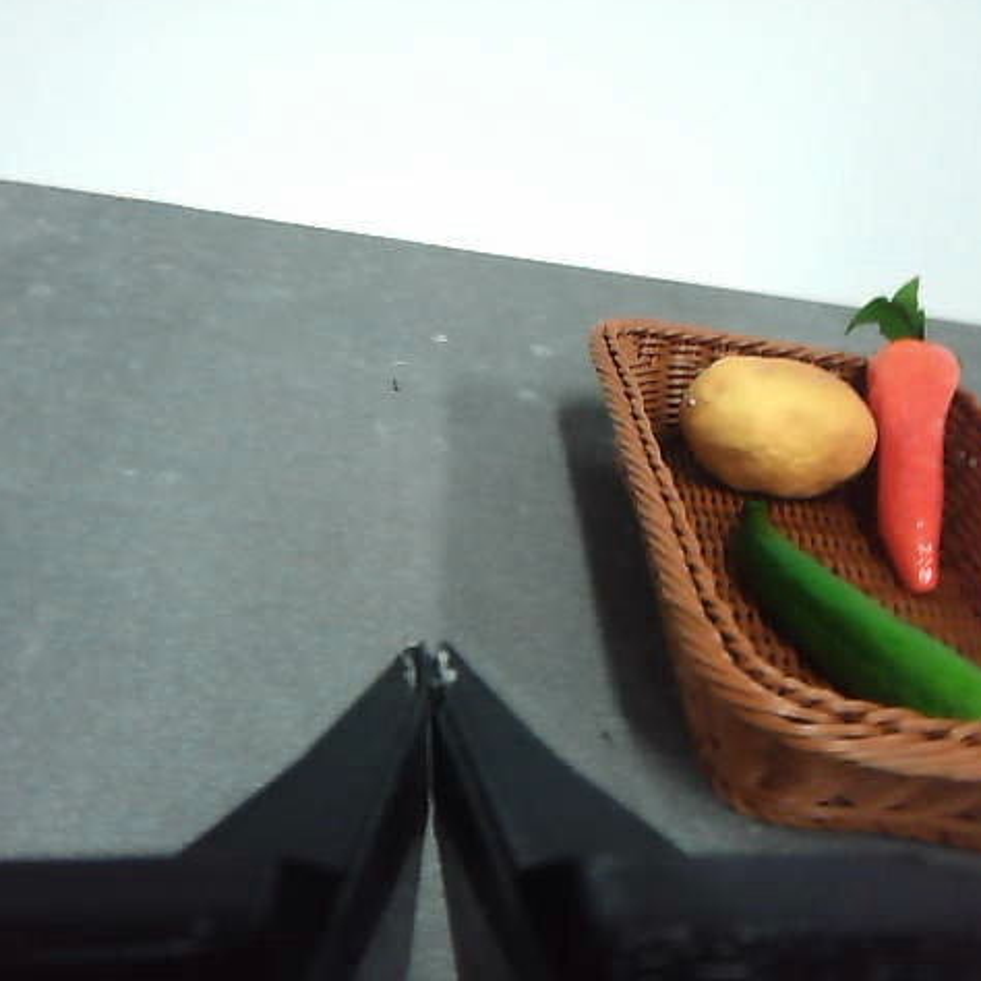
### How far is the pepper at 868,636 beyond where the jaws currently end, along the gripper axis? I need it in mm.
162

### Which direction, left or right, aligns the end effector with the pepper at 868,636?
right

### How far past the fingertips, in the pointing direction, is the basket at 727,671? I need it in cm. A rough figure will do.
10

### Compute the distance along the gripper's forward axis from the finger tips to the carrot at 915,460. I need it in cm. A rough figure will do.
28

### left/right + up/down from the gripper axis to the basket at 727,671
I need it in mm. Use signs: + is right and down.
(+79, +62)

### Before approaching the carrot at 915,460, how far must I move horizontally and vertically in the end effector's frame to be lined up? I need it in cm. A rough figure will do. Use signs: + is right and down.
(+21, +6)

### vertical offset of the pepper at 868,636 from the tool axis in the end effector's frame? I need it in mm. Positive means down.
+85

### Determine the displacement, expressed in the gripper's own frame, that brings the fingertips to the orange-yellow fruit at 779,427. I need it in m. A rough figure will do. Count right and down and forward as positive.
(+0.15, +0.05, +0.27)

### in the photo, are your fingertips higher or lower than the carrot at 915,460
lower

